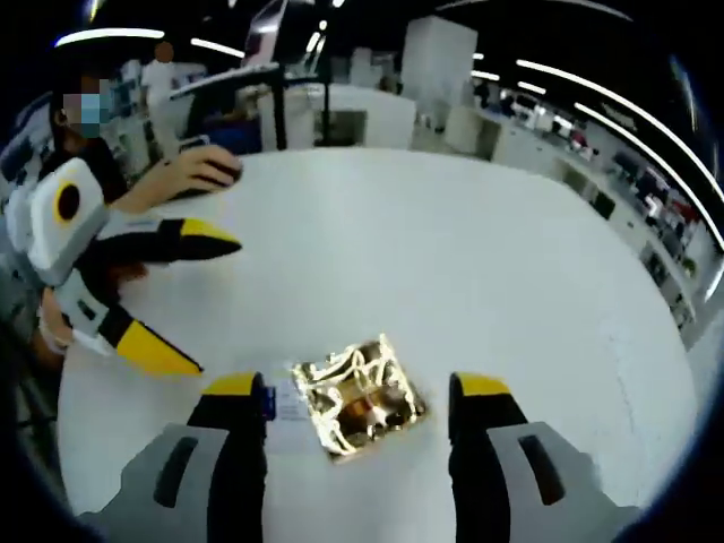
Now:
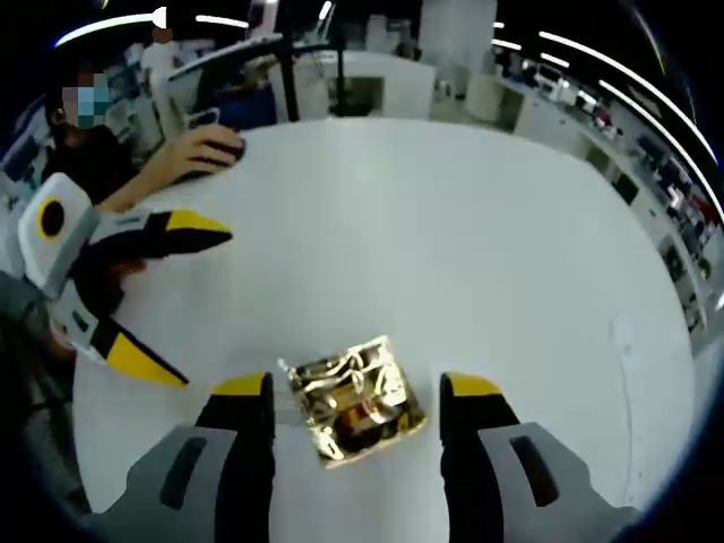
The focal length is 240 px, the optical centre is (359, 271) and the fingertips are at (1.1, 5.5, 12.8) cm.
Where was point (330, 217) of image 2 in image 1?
[327, 232]
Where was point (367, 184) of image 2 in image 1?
[359, 205]
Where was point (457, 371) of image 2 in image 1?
[465, 371]
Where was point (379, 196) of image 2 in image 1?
[371, 214]
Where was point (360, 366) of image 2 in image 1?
[361, 363]
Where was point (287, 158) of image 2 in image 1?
[284, 181]
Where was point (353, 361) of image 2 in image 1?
[355, 357]
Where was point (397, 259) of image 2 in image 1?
[390, 269]
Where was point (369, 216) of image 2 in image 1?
[362, 232]
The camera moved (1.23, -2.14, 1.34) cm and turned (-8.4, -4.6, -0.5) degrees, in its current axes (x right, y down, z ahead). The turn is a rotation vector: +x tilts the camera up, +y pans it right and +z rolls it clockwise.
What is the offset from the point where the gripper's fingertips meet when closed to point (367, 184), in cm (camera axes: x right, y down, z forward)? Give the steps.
Same point in image 1: (359, 205)
Lens distortion: too large to triangulate
Depth by eye ≈ 24.0 cm
Right of the camera ≈ 0.8 cm
Down from the camera ≈ -9.0 cm
Offset = (right, down, depth) - fingertips = (0.8, -9.0, 24.0) - (1.1, 5.5, 12.8) = (-0.3, -14.5, 11.2) cm
Between the fingers? no
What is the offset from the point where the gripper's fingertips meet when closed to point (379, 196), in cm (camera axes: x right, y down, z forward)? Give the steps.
Same point in image 1: (371, 214)
Lens distortion: too large to triangulate
Depth by eye ≈ 23.0 cm
Right of the camera ≈ 2.0 cm
Down from the camera ≈ -7.5 cm
Offset = (right, down, depth) - fingertips = (2.0, -7.5, 23.0) - (1.1, 5.5, 12.8) = (0.9, -13.0, 10.2) cm
Between the fingers? no
